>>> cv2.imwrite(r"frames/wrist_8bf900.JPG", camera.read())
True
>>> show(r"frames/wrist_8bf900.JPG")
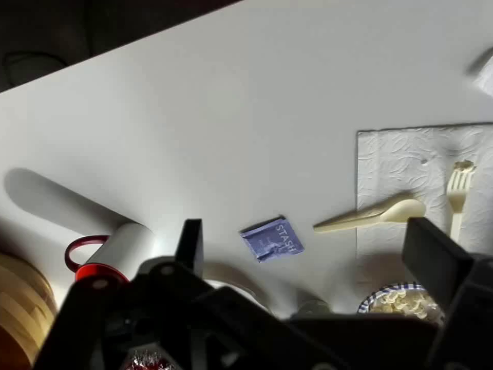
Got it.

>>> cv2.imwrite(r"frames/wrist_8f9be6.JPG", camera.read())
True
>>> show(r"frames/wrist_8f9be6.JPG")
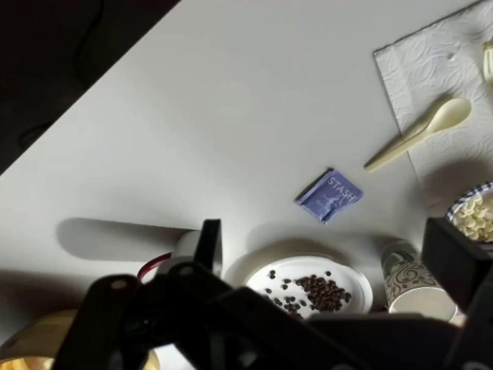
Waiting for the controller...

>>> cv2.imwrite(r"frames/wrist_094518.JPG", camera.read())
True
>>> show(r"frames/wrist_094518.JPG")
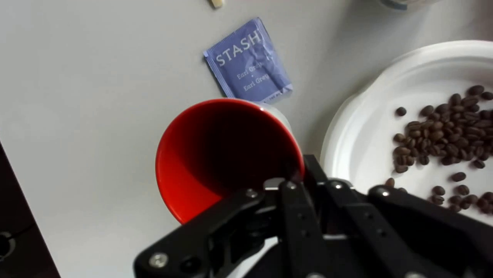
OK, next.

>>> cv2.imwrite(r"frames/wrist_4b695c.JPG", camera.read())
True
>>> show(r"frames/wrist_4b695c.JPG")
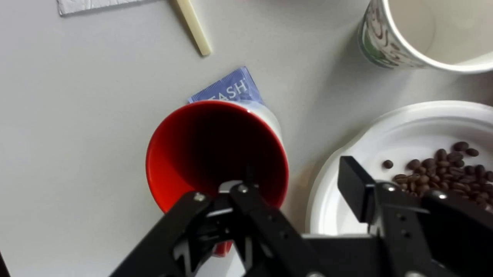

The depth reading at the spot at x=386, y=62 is 199 mm.
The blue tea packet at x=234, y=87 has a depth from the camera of 264 mm.
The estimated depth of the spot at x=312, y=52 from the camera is 256 mm.
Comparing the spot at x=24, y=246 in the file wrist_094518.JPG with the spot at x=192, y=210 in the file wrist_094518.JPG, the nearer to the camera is the spot at x=192, y=210 in the file wrist_094518.JPG.
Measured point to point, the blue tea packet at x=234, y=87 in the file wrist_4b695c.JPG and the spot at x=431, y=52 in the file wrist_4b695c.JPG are 165 mm apart.
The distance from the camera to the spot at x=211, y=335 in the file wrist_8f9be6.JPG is 97 mm.
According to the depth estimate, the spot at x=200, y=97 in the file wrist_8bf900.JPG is 474 mm from the camera.
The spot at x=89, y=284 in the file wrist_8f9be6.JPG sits 679 mm from the camera.
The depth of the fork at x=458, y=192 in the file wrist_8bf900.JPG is 469 mm.
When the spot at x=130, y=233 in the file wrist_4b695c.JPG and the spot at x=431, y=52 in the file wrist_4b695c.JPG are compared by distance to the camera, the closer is the spot at x=431, y=52 in the file wrist_4b695c.JPG.
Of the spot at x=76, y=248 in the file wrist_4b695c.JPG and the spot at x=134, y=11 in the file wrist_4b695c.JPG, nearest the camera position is the spot at x=134, y=11 in the file wrist_4b695c.JPG.
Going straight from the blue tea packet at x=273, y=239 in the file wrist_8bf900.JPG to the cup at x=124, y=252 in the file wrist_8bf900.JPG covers 216 mm.
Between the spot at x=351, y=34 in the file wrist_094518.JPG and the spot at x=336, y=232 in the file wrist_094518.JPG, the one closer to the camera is the spot at x=336, y=232 in the file wrist_094518.JPG.
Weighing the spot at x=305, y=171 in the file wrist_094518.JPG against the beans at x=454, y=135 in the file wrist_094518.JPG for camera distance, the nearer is the spot at x=305, y=171 in the file wrist_094518.JPG.
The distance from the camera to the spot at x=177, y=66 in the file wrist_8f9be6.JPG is 464 mm.
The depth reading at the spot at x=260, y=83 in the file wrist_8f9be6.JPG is 466 mm.
